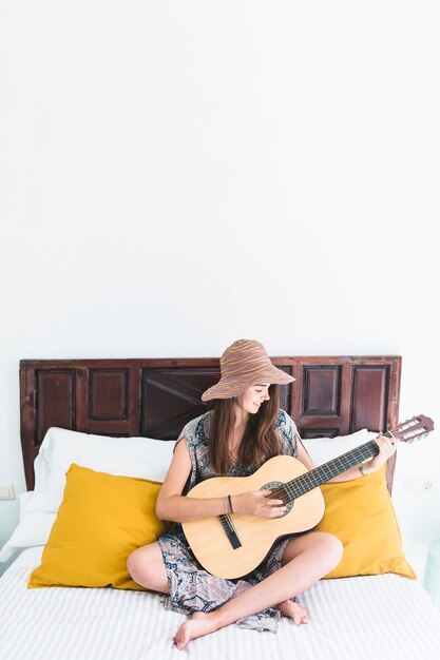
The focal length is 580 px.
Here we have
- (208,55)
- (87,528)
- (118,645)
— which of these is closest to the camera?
(118,645)

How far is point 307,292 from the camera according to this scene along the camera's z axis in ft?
7.13

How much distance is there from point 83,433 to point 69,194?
0.85 m

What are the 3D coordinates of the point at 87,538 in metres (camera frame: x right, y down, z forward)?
(-0.38, 0.59, 1.66)

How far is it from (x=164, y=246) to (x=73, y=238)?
0.32 metres

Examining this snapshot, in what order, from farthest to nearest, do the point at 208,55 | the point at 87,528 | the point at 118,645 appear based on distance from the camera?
1. the point at 208,55
2. the point at 87,528
3. the point at 118,645

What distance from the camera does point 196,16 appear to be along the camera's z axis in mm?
2021

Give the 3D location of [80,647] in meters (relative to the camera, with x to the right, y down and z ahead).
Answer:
(-0.32, 0.73, 1.34)

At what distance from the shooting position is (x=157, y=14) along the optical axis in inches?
79.2

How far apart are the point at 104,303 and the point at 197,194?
0.52 metres

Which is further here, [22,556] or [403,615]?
[22,556]

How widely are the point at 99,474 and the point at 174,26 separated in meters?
1.53

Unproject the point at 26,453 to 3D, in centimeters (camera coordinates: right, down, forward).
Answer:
(-70, 45, 210)

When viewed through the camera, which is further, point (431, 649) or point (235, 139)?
point (235, 139)

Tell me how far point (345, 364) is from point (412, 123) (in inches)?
36.2

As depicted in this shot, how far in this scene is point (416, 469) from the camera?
2.27 m

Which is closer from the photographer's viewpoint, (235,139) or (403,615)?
(403,615)

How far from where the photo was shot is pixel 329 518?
5.73 feet

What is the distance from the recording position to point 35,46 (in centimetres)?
200

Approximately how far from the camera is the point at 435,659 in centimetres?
133

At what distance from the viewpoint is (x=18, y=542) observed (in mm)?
1872

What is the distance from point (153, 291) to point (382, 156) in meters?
0.98

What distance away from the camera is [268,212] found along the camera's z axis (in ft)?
6.97
